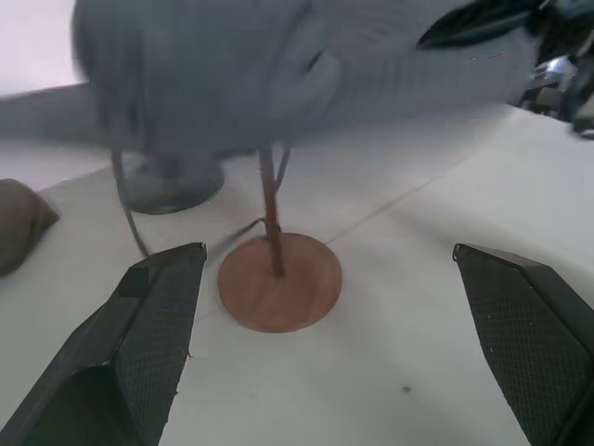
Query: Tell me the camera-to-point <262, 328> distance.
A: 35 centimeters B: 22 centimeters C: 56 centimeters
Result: A
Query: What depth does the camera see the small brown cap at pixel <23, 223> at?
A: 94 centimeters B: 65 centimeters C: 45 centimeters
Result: C
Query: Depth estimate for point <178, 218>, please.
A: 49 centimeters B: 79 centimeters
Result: A
